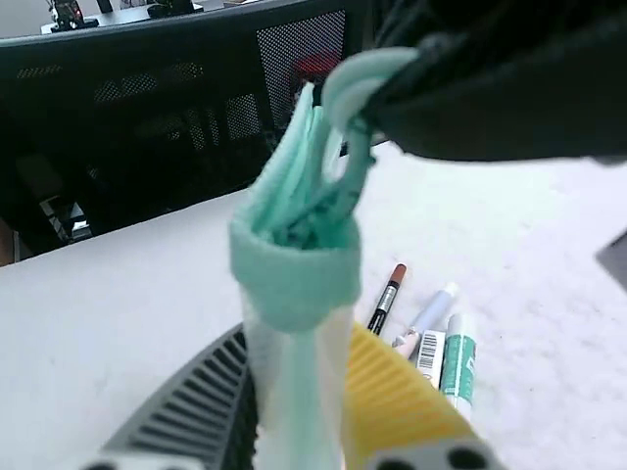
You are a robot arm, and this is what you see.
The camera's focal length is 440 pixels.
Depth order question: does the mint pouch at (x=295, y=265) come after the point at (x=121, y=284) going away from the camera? Nope
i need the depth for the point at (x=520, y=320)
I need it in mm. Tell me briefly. From where the picture was taken, the point at (x=520, y=320) is about 326 mm away.
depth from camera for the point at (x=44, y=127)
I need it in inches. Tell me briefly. The range from the camera to the point at (x=44, y=127) is 21.3 in.
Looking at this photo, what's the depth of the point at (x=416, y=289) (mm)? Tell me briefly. The depth of the point at (x=416, y=289) is 364 mm.
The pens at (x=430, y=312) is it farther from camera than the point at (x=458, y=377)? Yep
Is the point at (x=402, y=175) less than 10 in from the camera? Nope
